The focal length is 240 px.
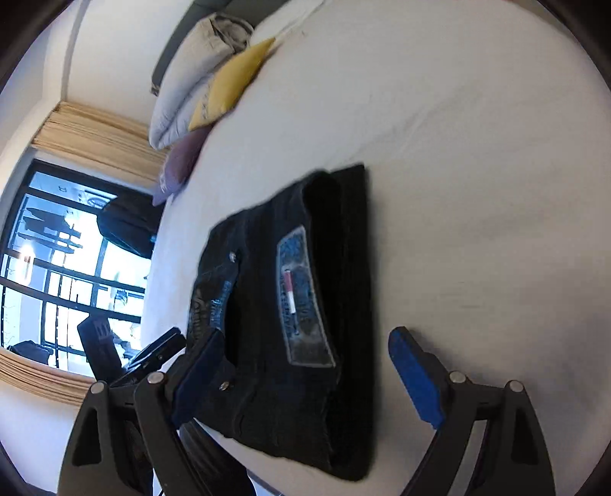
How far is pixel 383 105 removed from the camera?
192 mm

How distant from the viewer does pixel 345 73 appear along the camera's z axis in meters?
0.26

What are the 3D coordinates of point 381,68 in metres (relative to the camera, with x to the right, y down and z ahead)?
(0.094, -0.242, 0.206)

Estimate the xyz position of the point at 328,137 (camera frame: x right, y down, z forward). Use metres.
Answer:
(0.026, -0.143, 0.241)

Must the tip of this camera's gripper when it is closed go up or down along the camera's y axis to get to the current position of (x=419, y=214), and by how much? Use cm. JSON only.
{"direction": "up", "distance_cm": 7.0}

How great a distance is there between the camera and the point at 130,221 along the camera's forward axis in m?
1.52

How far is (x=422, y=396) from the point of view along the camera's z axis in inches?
2.87

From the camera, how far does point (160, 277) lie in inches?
29.27

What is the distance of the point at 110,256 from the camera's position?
2025mm

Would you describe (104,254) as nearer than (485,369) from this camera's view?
No

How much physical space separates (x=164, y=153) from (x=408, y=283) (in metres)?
2.59

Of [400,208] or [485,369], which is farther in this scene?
[400,208]

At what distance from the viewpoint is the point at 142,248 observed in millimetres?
1667

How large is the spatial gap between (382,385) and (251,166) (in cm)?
37.3

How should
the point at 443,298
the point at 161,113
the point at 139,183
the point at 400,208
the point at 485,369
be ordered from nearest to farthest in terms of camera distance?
the point at 485,369, the point at 443,298, the point at 400,208, the point at 161,113, the point at 139,183

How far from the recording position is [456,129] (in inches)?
5.15

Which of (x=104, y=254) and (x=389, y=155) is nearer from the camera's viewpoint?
(x=389, y=155)

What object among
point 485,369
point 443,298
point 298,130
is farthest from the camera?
point 298,130

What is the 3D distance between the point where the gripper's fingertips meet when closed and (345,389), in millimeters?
50

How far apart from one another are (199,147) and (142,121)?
1.84m

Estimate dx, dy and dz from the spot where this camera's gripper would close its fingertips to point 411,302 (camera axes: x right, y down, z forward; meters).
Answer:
(0.065, -0.012, 0.007)

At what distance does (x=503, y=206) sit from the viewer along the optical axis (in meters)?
0.10

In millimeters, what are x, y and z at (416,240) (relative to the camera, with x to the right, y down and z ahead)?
(73, -15, 144)

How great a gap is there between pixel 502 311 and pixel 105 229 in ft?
7.36

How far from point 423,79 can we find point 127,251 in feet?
7.54

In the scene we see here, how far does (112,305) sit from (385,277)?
3130mm

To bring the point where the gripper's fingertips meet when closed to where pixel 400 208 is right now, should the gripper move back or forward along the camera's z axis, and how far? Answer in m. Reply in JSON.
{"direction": "forward", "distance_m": 0.029}
